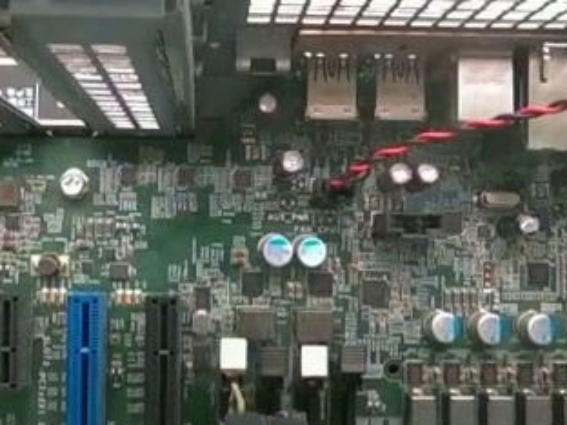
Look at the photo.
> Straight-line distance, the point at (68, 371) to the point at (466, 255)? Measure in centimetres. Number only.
11.3
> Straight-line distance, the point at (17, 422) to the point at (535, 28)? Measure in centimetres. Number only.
16.6
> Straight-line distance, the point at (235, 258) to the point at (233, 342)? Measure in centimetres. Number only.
2.6
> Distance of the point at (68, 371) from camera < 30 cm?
yes
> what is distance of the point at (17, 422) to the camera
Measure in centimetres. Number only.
19.1
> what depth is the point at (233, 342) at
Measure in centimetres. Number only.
18.0
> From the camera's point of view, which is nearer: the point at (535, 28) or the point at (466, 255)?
point at (535, 28)
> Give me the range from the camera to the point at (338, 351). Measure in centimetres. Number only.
18.7
